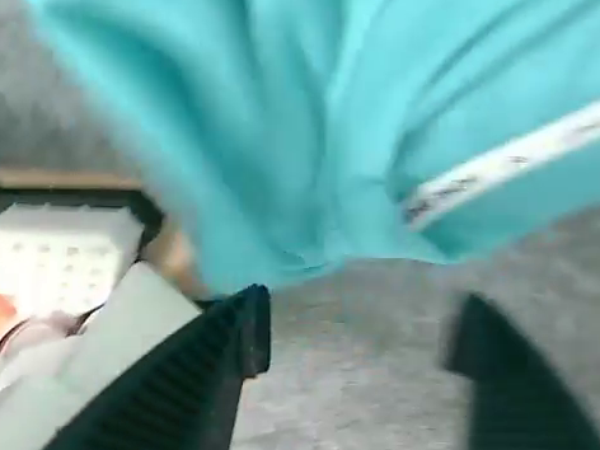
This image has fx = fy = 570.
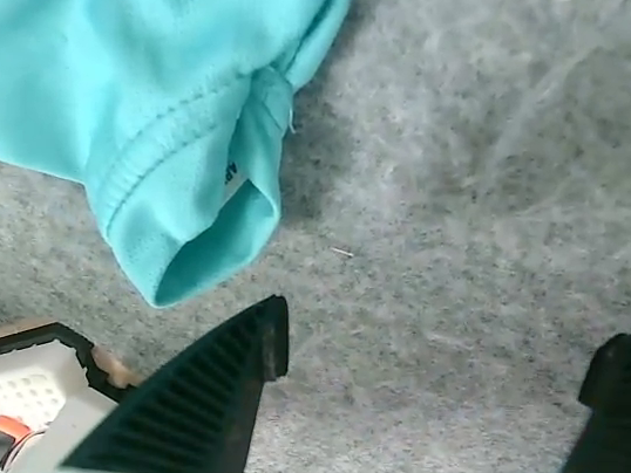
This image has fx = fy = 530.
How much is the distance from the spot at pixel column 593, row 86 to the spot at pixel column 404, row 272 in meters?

Taking depth into account, the spot at pixel column 593, row 86 and the spot at pixel column 404, row 272 are 0.074 m apart.

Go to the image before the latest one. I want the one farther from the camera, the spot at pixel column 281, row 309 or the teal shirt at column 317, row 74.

Between the spot at pixel column 281, row 309 and the teal shirt at column 317, row 74, the one lying at greater depth is the spot at pixel column 281, row 309.

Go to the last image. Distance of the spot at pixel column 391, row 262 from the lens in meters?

The spot at pixel column 391, row 262 is at a depth of 0.163 m.

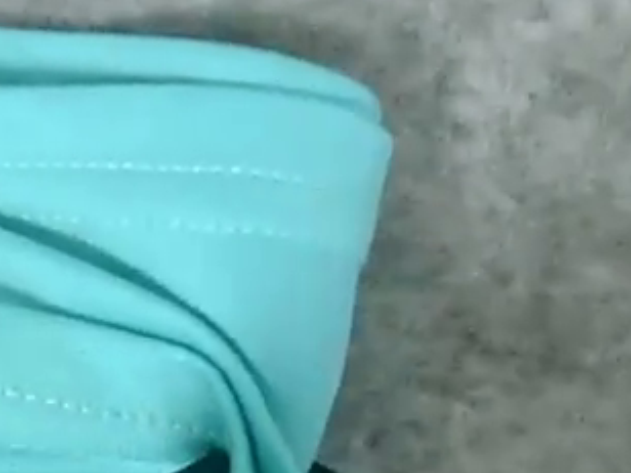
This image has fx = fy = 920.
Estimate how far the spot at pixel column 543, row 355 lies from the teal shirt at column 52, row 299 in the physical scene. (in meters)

The 3D distance between the teal shirt at column 52, row 299 and the spot at pixel column 543, row 355 comes to 0.076 m.

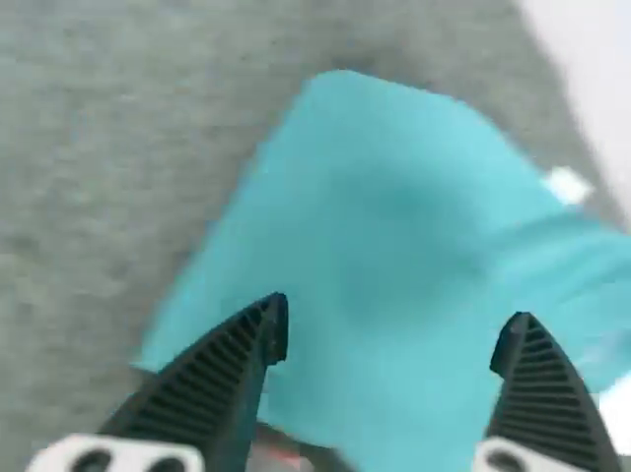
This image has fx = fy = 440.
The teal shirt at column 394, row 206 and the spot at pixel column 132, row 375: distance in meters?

The spot at pixel column 132, row 375 lies at a distance from the teal shirt at column 394, row 206 of about 0.184 m.

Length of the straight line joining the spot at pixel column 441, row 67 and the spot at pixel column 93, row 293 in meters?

The direct distance between the spot at pixel column 441, row 67 and the spot at pixel column 93, row 293 works out to 0.274 m.

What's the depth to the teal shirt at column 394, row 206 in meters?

In this image, the depth of the teal shirt at column 394, row 206 is roughly 0.284 m.

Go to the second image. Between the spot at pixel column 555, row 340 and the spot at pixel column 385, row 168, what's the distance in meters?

A straight line from the spot at pixel column 555, row 340 to the spot at pixel column 385, row 168 would be 0.081 m long.

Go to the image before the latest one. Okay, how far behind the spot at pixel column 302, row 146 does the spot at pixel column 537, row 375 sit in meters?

The spot at pixel column 537, row 375 is more remote from the camera than the spot at pixel column 302, row 146 by 0.022 m.

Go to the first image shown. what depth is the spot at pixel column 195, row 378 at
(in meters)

The scene depth at the spot at pixel column 195, row 378 is 0.101 m.

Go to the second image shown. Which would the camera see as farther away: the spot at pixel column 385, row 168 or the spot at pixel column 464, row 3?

Looking at the spot at pixel column 385, row 168 and the spot at pixel column 464, row 3, the one further back is the spot at pixel column 385, row 168.

